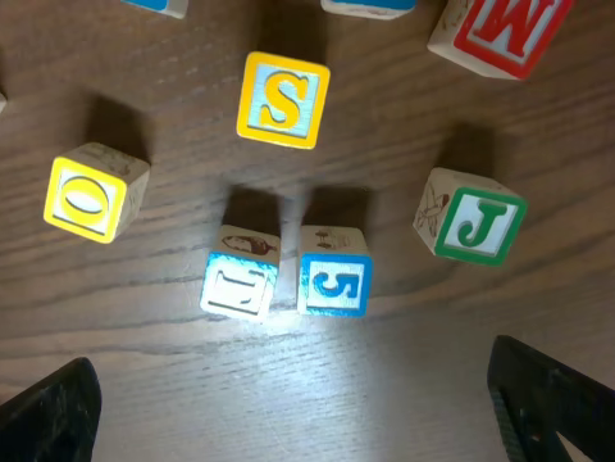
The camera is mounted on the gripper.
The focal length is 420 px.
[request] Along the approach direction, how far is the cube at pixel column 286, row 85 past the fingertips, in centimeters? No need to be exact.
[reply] 8 centimeters
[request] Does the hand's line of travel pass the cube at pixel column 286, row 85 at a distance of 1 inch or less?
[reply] no
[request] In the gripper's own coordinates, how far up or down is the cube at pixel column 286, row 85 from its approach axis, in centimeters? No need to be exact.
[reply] up 6 centimeters
